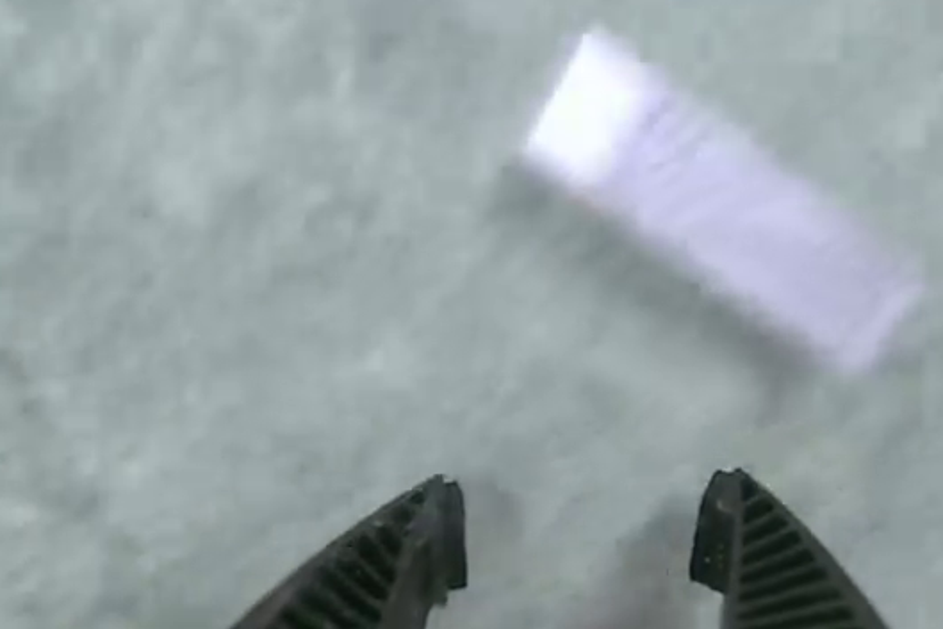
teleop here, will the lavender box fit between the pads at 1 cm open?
no
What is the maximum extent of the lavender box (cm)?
~6.7 cm
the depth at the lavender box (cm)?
~12.2 cm
